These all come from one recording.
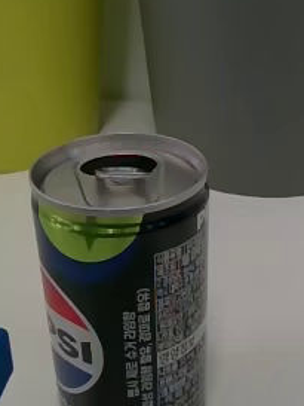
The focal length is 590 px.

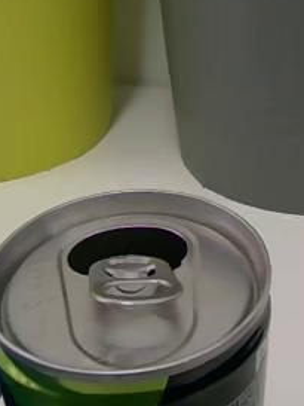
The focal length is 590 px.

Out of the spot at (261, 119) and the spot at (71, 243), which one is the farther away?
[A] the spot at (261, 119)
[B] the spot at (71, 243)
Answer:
[A] the spot at (261, 119)
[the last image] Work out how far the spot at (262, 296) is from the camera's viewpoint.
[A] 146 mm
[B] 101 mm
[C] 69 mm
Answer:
[B] 101 mm
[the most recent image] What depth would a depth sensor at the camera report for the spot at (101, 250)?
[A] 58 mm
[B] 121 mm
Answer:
[B] 121 mm
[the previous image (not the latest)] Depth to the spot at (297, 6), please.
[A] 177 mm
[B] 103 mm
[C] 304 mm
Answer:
[C] 304 mm
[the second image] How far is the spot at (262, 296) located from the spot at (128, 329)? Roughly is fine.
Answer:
24 mm
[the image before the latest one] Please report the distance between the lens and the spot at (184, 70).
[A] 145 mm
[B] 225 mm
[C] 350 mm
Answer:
[C] 350 mm
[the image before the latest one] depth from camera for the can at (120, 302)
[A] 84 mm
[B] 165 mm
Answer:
[B] 165 mm
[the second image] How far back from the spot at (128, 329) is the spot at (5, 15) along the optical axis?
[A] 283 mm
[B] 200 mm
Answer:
[B] 200 mm
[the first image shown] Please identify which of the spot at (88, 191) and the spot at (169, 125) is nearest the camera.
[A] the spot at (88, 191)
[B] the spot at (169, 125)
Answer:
[A] the spot at (88, 191)
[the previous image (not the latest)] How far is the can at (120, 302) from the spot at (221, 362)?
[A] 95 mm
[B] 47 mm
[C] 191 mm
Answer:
[A] 95 mm
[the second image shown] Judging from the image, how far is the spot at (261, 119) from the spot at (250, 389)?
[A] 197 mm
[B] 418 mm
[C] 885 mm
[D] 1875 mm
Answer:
[A] 197 mm
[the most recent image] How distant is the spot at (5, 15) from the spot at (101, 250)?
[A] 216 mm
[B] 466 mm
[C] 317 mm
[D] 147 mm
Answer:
[A] 216 mm
